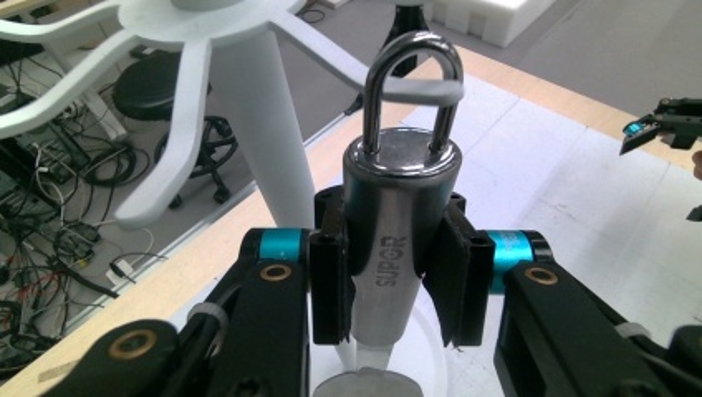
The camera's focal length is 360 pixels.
Prompt: Distance of the point at (629, 105) from the lens? (Unit: m) Just the number.
Response: 1.54

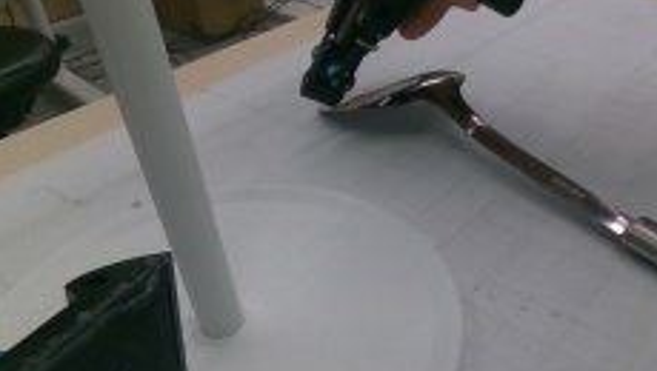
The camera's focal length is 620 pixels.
Prompt: Distance of the point at (298, 166) from the lens? (Unit: m) Just the number.
Response: 0.39

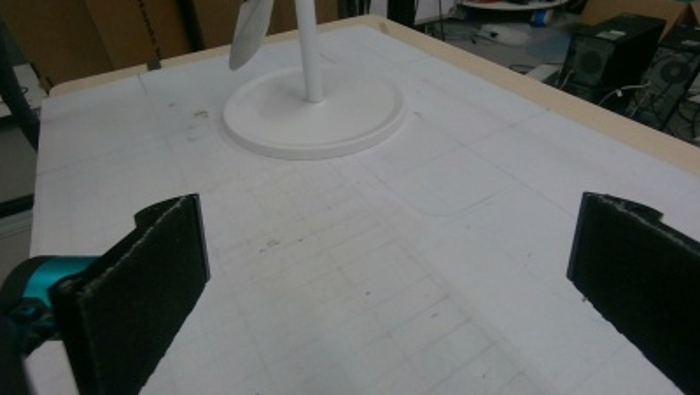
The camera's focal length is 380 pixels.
Prompt: Distance of the point at (48, 67) from the lens? (Unit: m) Just the number.
Response: 1.71

